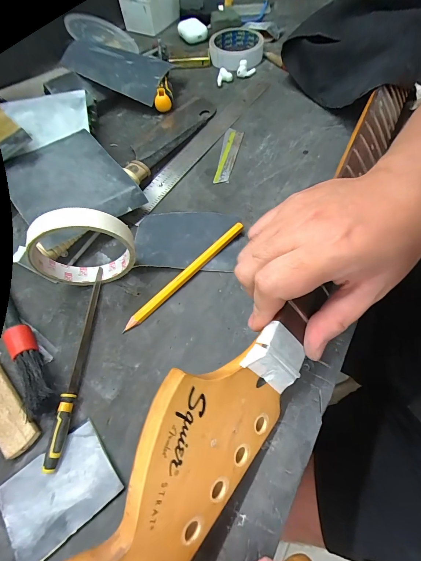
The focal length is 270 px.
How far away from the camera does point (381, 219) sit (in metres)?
0.171

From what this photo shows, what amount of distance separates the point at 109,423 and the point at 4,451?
75 mm

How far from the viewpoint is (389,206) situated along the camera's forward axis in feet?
0.572

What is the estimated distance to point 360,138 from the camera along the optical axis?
271 mm

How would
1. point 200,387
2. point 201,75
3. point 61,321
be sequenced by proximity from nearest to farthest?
point 200,387, point 61,321, point 201,75

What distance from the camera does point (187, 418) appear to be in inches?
6.14

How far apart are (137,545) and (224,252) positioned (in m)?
0.223

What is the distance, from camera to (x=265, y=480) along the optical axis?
0.191 m

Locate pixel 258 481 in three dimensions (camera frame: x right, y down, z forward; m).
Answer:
(0.034, 0.141, 0.191)

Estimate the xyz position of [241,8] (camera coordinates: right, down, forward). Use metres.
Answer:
(0.063, -0.561, 0.562)

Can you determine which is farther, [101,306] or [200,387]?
[101,306]

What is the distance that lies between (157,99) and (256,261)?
1.102 feet

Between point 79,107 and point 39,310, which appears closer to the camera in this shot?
point 39,310

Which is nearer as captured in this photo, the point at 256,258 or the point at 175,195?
the point at 256,258

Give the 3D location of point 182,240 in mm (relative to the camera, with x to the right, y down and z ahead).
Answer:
(-29, -42, 285)

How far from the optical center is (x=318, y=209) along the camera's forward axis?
182mm

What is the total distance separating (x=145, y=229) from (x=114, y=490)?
9.00 inches

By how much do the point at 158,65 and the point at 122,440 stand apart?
47.5 centimetres

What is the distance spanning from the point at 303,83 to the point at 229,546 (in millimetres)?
521

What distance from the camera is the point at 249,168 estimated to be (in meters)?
0.337

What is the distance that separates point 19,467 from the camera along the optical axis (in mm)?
201

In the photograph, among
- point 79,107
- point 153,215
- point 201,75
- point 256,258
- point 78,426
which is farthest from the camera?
point 201,75

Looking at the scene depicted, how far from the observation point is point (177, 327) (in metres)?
0.246
